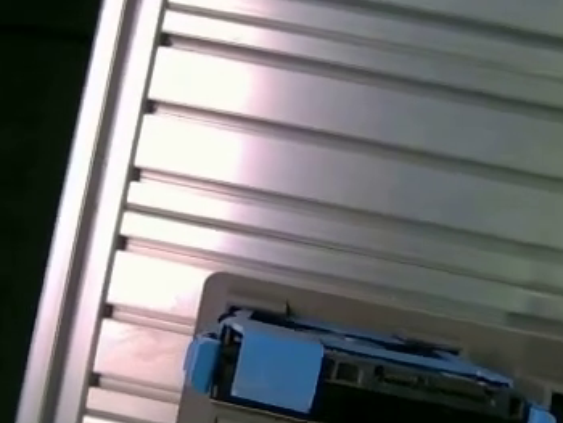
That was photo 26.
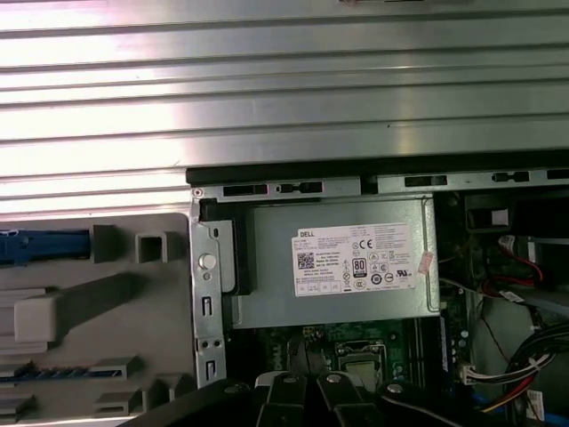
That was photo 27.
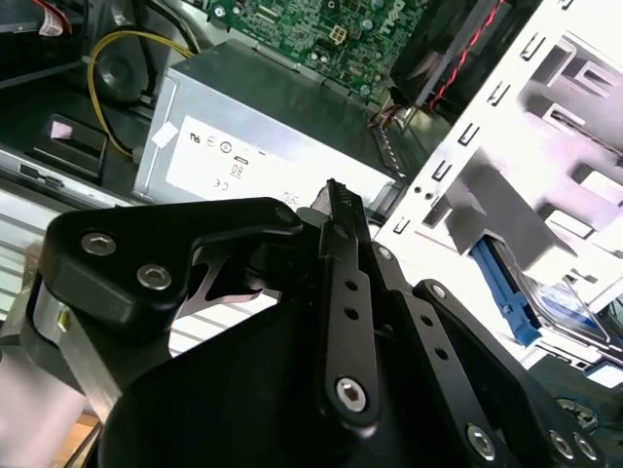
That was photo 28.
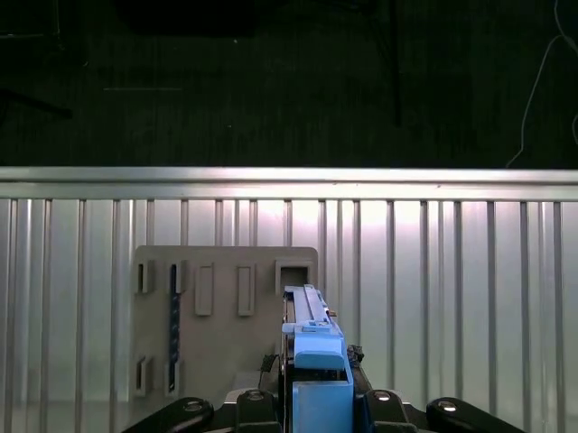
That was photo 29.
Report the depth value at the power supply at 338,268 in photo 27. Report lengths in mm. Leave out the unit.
224
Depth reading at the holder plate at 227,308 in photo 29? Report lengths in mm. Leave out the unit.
399
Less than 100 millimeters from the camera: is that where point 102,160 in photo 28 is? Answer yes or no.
No
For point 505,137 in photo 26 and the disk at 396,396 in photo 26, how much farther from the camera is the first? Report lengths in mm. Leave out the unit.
163
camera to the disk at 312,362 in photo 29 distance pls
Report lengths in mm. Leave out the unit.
137
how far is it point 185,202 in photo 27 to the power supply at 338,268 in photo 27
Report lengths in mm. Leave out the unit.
215
